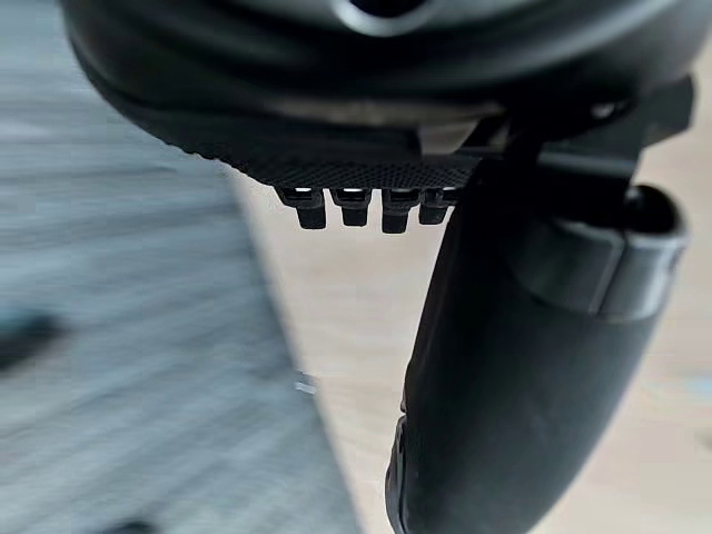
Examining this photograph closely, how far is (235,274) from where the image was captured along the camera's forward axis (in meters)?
0.659

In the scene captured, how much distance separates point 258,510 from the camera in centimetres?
62.8

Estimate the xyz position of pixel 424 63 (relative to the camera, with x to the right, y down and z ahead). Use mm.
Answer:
(7, -28, 42)

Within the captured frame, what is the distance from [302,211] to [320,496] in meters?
0.750

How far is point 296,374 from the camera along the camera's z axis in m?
0.716

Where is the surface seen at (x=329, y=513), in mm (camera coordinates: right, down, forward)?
(-89, 502, 724)

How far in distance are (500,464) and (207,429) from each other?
0.653 metres

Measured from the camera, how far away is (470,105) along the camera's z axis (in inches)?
1.81

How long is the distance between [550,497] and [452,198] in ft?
0.274

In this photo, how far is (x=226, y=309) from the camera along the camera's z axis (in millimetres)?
638

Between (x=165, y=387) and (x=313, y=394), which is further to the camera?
(x=313, y=394)

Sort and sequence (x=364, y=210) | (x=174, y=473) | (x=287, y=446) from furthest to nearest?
(x=287, y=446) → (x=174, y=473) → (x=364, y=210)

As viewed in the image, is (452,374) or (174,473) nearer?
(452,374)

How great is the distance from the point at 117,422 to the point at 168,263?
0.262 meters

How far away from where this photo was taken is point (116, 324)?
1.717ft

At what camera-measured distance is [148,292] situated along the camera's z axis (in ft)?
1.833

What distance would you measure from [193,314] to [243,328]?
0.308ft

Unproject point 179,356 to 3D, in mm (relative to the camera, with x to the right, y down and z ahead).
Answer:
(-331, 127, 576)

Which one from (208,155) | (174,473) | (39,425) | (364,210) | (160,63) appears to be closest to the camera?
(160,63)

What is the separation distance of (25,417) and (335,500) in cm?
57.5

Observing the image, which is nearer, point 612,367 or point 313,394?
point 612,367

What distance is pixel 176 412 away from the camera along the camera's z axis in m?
0.561

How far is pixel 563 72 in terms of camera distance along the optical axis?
0.042 m
